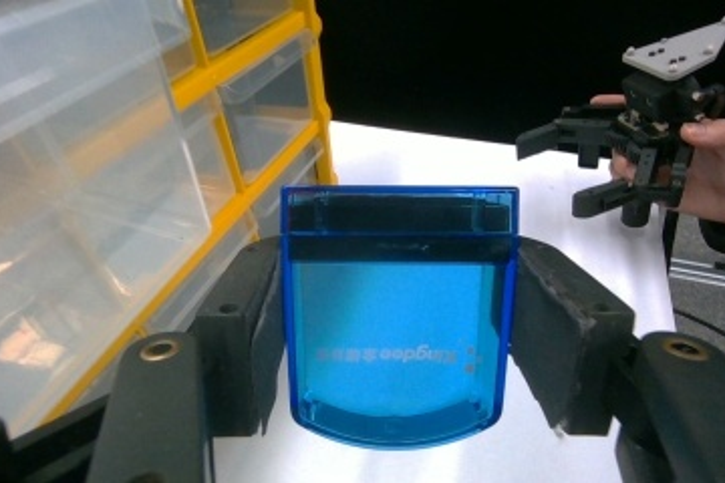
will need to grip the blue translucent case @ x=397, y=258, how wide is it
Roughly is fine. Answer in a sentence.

The true width of the blue translucent case @ x=397, y=258 is 2 in.

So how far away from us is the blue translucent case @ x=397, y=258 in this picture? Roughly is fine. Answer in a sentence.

The estimated depth of the blue translucent case @ x=397, y=258 from the camera is 3 in.

